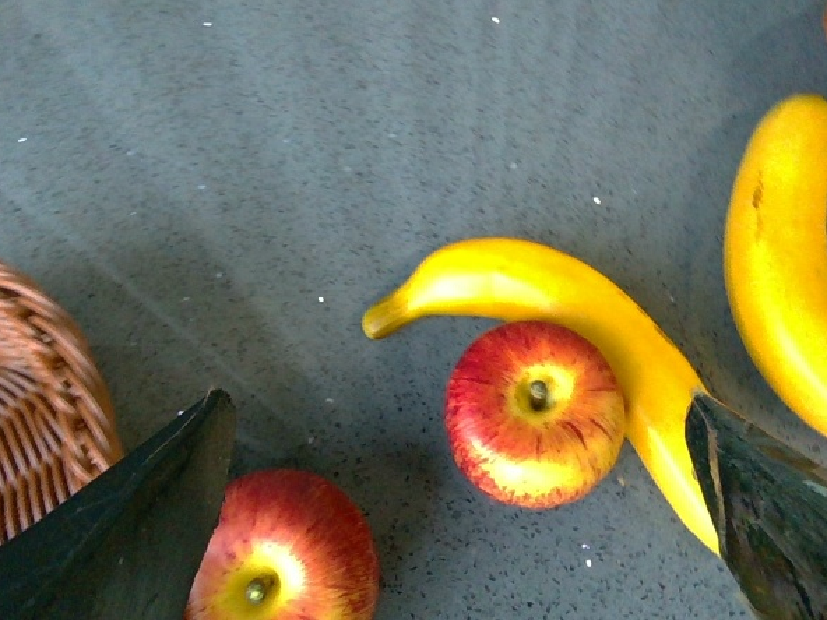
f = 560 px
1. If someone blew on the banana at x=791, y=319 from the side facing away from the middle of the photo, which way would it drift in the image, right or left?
Left
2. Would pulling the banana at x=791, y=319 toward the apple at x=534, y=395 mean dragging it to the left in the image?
Yes
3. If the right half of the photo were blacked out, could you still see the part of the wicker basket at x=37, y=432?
Yes
